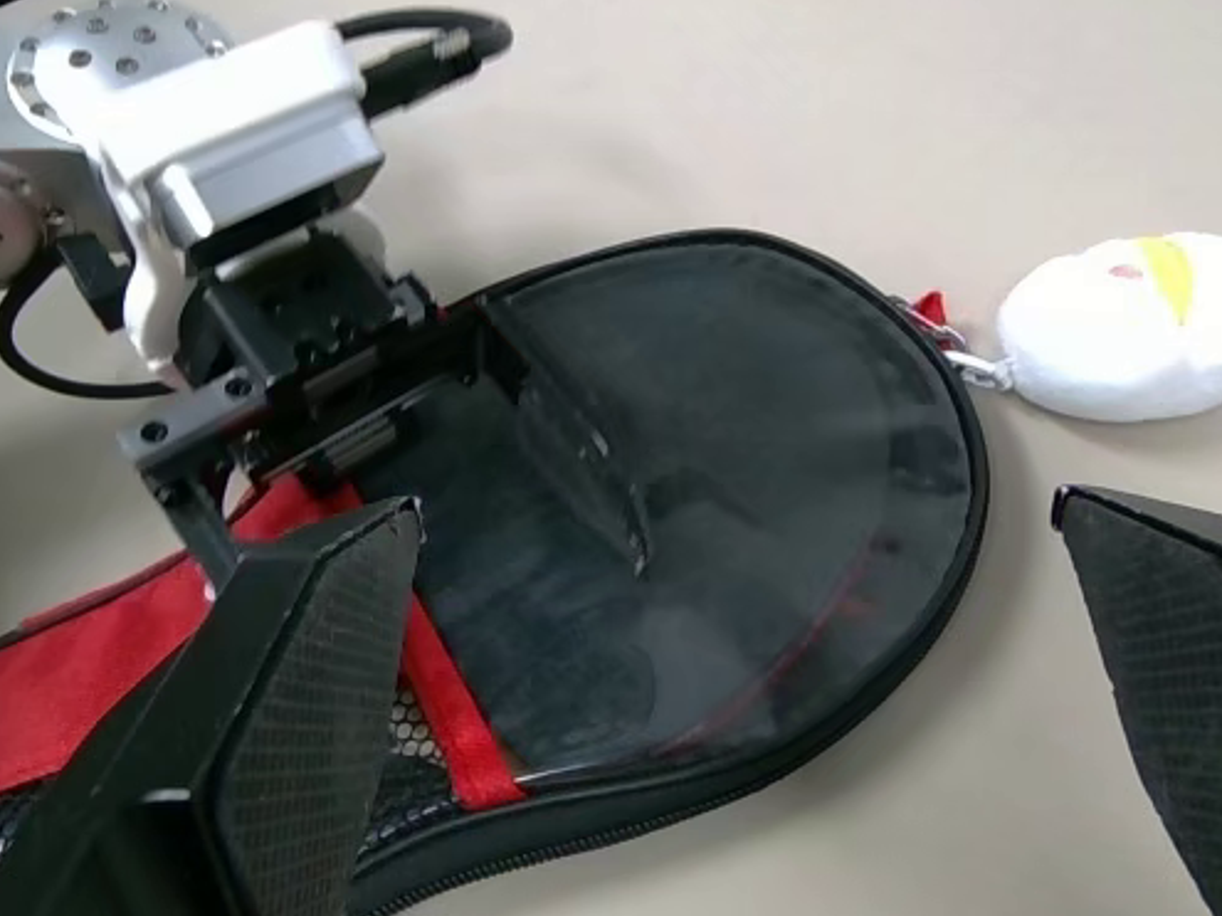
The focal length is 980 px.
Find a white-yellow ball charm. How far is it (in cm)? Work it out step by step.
Position in the image: (1151, 322)
Edge pixels: (1135, 240), (1155, 419)
Apparent size = sqrt((1155 - 1135)**2 + (419 - 240)**2) = 180 px
Actual size ~ 4.8 cm
Depth = focal length * actual size / apparent size = 980 * 4.8 / 180 = 26.1 cm
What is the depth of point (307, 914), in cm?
7.3
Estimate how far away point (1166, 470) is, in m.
0.25
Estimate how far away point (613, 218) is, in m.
0.35
